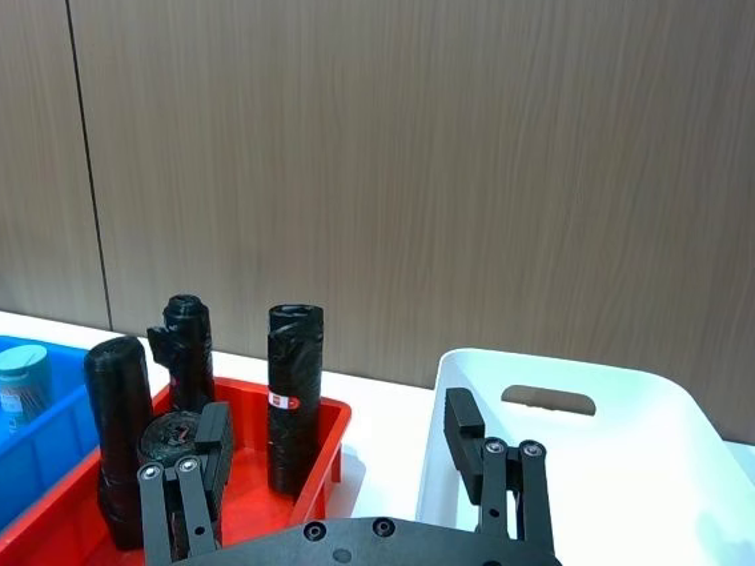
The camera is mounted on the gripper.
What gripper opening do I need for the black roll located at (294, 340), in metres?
Approximately 0.041 m.
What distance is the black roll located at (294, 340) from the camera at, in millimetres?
About 414 mm from the camera.
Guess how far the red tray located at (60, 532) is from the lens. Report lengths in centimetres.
Depth: 36.1 cm.
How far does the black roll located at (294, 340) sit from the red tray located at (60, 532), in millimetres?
About 210 mm.
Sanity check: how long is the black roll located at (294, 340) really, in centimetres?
close to 16.2 cm
